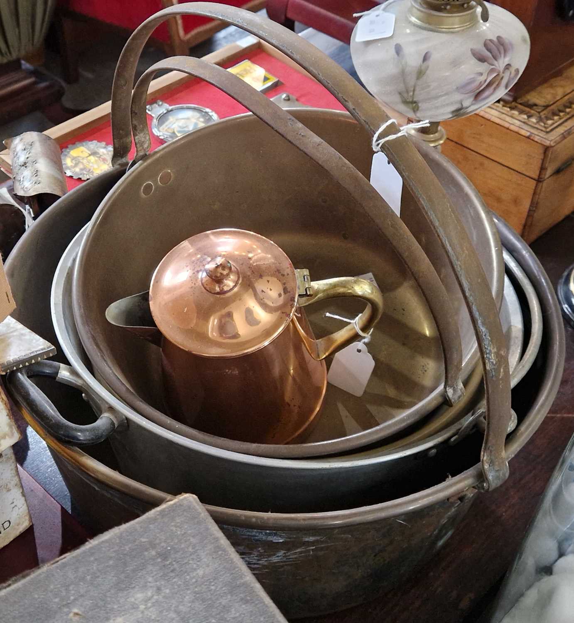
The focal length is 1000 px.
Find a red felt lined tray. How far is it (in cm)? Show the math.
Position in the image: (224, 101)
Edges: (60, 144), (317, 82)
Apparent span = √((317 - 60)² + (144 - 82)²) = 264 px
True span ≈ 30.0 cm
Distance from the camera = focal length × true span / apparent span = 1000 × 30.0 / 264 = 113.6 cm
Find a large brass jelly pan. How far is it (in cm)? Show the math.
Position in the image: (344, 533)
Edges: (86, 518), (527, 440)
Apparent span = √((527 - 86)² + (518 - 440)²) = 448 px
True span ≈ 27.9 cm
Distance from the camera = focal length × true span / apparent span = 1000 × 27.9 / 448 = 62.3 cm
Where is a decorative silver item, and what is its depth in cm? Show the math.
Position in the image: (178, 119)
Edges: (151, 122), (218, 116)
Apparent span = √((218 - 151)² + (122 - 116)²) = 67 px
True span ≈ 7.1 cm
Distance from the camera = focal length × true span / apparent span = 1000 × 7.1 / 67 = 106.0 cm
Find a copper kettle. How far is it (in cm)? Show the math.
Position in the image: (240, 336)
Edges: (153, 278), (325, 390)
Apparent span = √((325 - 153)² + (390 - 278)²) = 205 px
True span ≈ 13.6 cm
Distance from the camera = focal length × true span / apparent span = 1000 × 13.6 / 205 = 66.3 cm
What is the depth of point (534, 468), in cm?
79.2
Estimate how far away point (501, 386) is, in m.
0.554
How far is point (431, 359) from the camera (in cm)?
83.0
